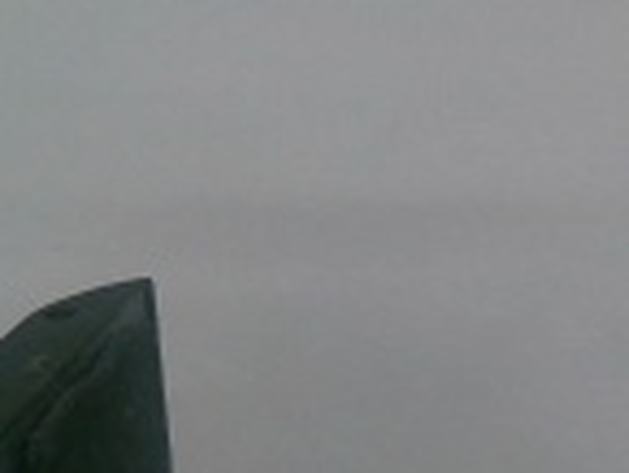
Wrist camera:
**Is the surface at (527, 344) more than 30 cm from where the picture was taken?**
No.

**Is the surface at (32, 45) more than 50 cm from where the picture was taken?**
No.

**Is the surface at (266, 262) more than 9 cm from where the picture was taken?**
Yes.

**Is the surface at (232, 171) more than 40 cm from where the picture was taken?**
No.

**Is the surface at (440, 114) more than 43 cm from where the picture was taken?**
No.

**Is the surface at (401, 223) more than 40 cm from where the picture was taken?**
No.

